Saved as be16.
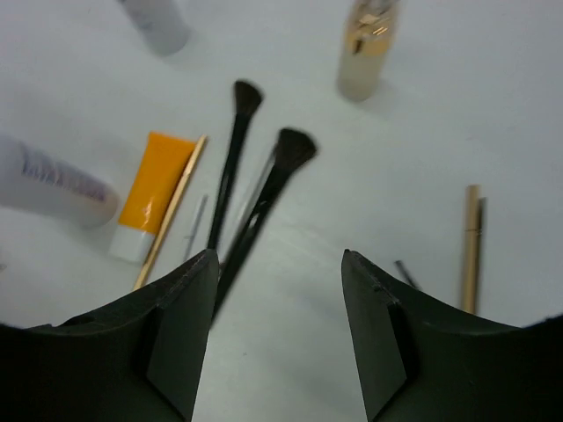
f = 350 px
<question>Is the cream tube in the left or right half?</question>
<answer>left</answer>
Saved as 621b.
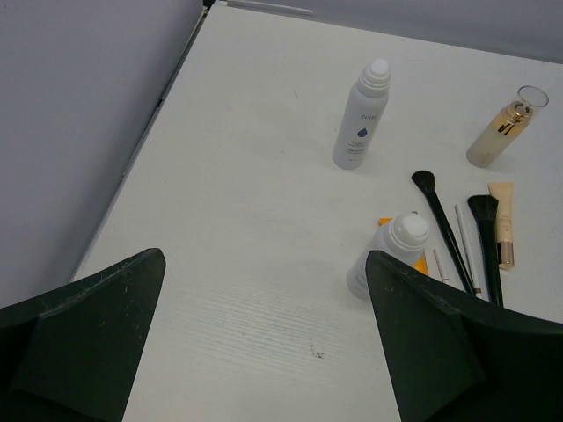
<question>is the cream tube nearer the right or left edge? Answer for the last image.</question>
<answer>right</answer>
